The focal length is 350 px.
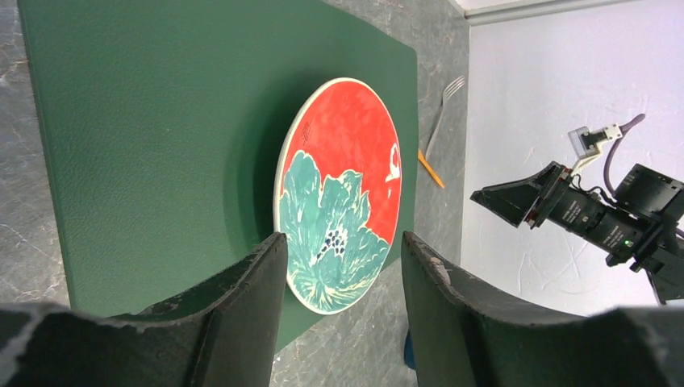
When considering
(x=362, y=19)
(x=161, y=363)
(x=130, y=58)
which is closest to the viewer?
(x=161, y=363)

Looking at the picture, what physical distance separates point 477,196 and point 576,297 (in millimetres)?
468

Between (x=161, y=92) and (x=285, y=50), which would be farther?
(x=285, y=50)

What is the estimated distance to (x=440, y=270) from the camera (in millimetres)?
99

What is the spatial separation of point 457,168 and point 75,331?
0.771 meters

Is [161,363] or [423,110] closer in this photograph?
[161,363]

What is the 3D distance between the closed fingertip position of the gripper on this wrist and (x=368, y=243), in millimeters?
244

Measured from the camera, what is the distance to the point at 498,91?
2.564ft

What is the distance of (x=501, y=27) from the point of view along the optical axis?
0.756 metres

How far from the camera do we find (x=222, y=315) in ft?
0.226

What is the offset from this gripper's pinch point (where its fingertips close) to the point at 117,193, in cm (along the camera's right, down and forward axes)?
(-11.8, -1.9, 3.0)

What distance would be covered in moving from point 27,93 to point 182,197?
0.282 ft

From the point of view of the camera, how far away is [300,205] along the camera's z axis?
0.945 feet

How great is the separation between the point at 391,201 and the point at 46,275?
320 mm

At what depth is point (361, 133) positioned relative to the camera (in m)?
0.356

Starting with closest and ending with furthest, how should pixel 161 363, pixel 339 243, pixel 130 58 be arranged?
pixel 161 363 → pixel 130 58 → pixel 339 243

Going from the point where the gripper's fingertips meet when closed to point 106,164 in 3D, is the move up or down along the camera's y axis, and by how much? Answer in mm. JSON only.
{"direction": "up", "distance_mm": 34}

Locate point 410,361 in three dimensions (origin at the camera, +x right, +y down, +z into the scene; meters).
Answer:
(0.105, 0.278, 0.578)

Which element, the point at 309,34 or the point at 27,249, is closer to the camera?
the point at 27,249

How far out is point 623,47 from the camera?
66.0cm

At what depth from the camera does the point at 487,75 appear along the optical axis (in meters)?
0.786

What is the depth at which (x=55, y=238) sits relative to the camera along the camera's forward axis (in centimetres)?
16.0

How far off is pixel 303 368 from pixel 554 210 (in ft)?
1.274

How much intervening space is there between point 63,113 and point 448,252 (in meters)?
0.714

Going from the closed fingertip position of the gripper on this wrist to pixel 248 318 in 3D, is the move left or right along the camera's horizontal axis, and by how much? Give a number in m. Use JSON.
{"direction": "left", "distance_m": 0.023}

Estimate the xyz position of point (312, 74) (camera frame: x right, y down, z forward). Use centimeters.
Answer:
(-3.1, -10.5, 30.5)

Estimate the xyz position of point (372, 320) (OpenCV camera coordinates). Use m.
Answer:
(0.032, 0.165, 0.456)
